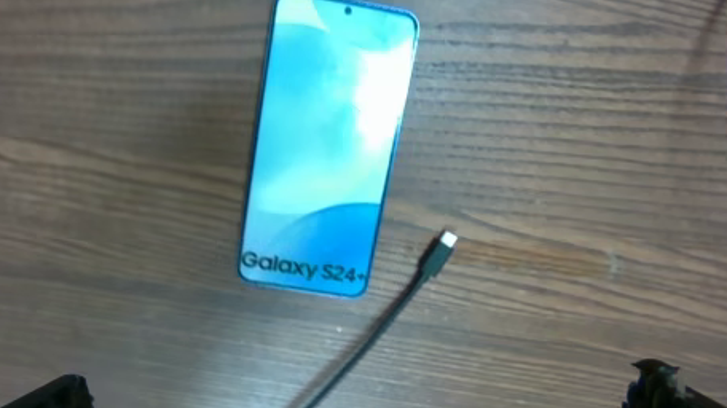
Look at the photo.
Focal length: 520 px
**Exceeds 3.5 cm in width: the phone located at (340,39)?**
Yes

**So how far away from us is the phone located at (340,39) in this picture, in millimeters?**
264

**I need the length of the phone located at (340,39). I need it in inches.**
6.2

